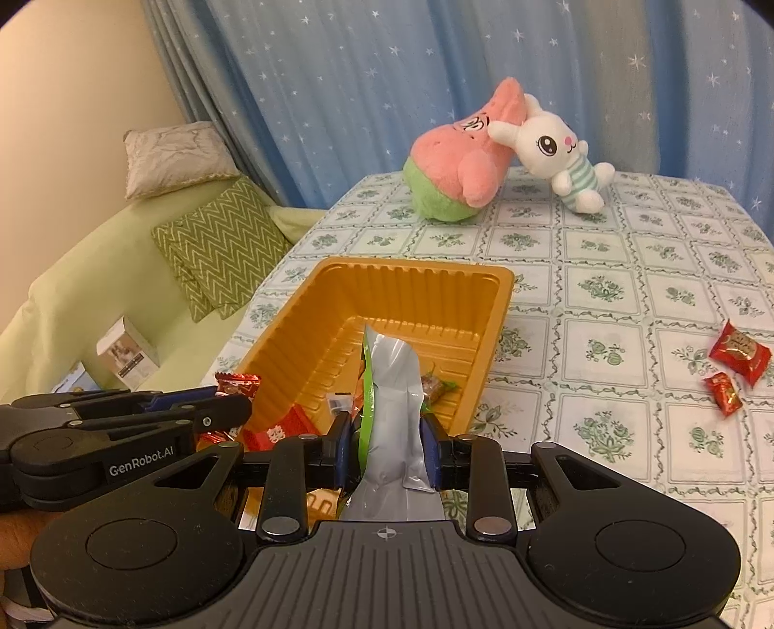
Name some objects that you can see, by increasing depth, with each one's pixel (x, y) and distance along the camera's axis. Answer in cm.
- red snack packet: [228, 383]; 21.6 cm
- red snack packet: [296, 422]; 30.9 cm
- orange plastic bin: [452, 315]; 35.9 cm
- white bunny plush toy: [547, 148]; 40.1 cm
- pink plush toy: [452, 171]; 43.6 cm
- white tissue box: [123, 350]; 92.1 cm
- beige pillow: [160, 160]; 100.4 cm
- green zigzag pillow: [229, 245]; 110.7 cm

